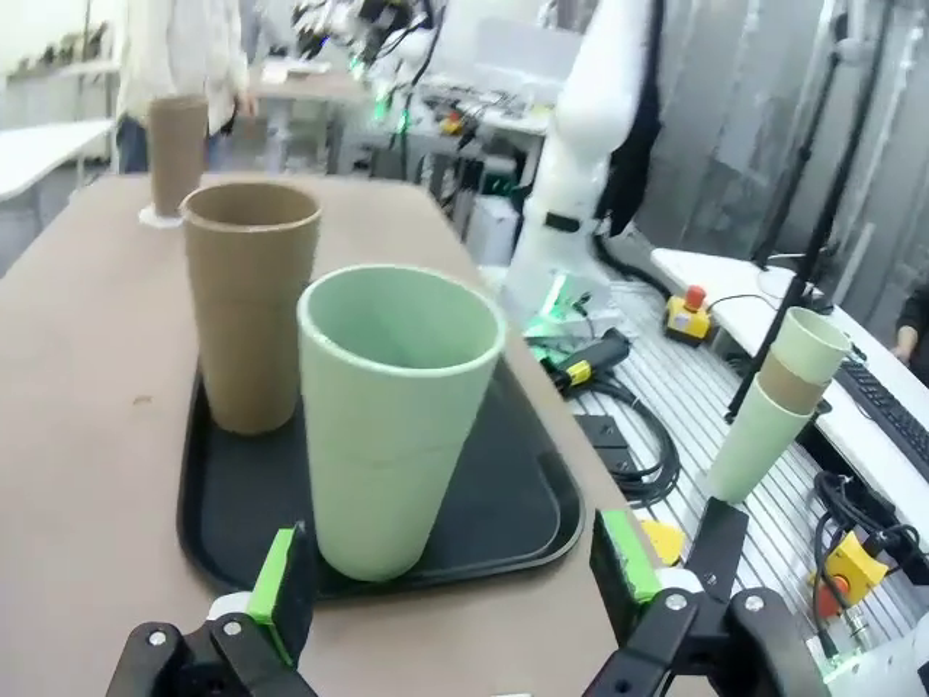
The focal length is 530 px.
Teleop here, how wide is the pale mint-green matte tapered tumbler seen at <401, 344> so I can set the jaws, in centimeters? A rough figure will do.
approx. 7 centimeters
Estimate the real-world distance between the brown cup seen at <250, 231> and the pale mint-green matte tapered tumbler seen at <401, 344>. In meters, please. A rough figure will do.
approx. 0.10 meters
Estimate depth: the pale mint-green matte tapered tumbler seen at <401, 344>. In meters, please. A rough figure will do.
approx. 0.26 meters
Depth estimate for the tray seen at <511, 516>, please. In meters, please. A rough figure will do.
approx. 0.33 meters
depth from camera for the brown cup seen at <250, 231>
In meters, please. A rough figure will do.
approx. 0.25 meters
